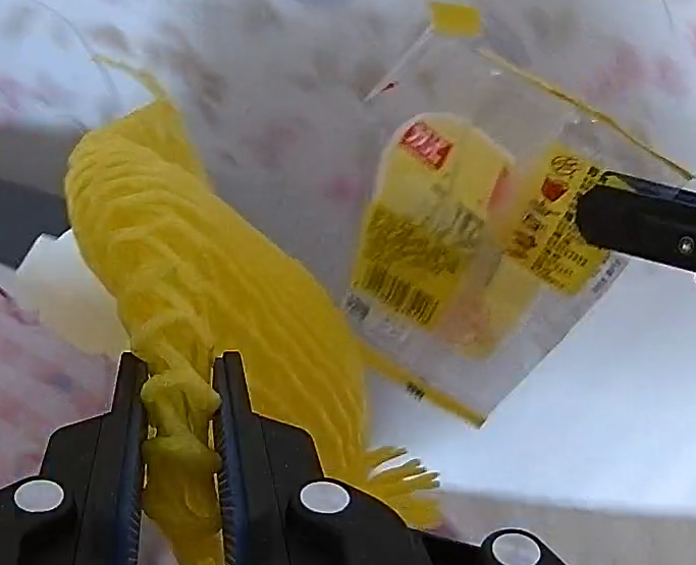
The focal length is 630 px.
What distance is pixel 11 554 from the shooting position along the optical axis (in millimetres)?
59

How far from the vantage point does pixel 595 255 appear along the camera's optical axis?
200 millimetres

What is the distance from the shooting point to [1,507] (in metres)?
0.066

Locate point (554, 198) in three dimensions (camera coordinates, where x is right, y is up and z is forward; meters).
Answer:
(0.069, 0.026, 0.199)

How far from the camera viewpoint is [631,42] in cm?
55.5

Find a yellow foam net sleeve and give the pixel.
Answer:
(209, 260)

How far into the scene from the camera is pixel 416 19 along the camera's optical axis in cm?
55.6

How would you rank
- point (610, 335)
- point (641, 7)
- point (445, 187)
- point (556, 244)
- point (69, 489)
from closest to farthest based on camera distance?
point (69, 489)
point (556, 244)
point (445, 187)
point (641, 7)
point (610, 335)

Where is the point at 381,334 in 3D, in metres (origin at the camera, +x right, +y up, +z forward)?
(0.017, -0.026, 0.312)

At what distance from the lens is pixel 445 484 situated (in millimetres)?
904

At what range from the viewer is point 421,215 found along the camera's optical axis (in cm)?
25.0

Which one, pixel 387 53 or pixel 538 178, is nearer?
pixel 538 178

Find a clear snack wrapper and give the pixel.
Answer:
(457, 238)

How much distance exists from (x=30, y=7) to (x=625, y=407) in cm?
89.8

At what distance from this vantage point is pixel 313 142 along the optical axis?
62.5cm

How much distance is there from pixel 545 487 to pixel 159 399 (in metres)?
0.922

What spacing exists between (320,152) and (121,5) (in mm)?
251

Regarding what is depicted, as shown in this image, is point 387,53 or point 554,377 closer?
point 387,53

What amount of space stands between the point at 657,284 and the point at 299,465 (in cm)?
73.1
